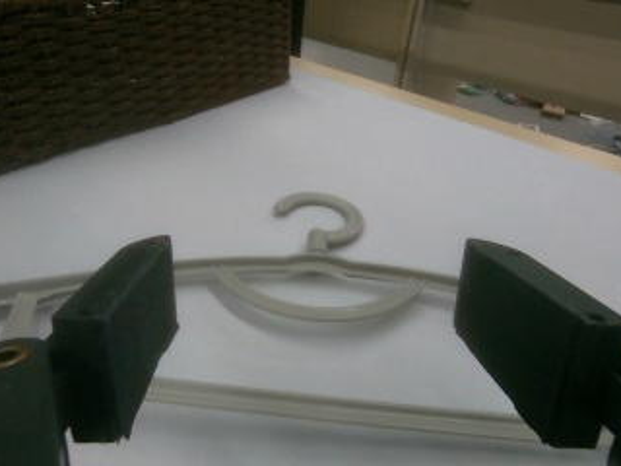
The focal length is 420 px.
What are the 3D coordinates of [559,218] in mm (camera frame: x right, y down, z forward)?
(188, -11, 333)

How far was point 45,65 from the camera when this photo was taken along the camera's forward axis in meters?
0.32

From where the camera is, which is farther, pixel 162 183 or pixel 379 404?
pixel 162 183

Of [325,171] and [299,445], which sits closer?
[299,445]

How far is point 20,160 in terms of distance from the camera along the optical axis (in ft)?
1.08

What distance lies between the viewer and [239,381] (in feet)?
0.66

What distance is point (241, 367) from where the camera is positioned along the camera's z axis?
0.21m

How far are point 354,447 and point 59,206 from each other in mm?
259

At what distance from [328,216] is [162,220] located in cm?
12.0

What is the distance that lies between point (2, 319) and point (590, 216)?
0.40 meters

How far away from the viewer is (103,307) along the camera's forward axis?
6.6 cm

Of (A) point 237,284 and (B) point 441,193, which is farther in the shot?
(B) point 441,193

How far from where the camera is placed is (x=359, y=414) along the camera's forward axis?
0.19 meters

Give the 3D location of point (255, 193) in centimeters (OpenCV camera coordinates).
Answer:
(-4.4, -3.1, 32.9)

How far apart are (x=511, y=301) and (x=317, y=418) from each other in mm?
128

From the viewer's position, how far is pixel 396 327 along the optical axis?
9.24 inches

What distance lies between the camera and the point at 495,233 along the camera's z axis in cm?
31.2
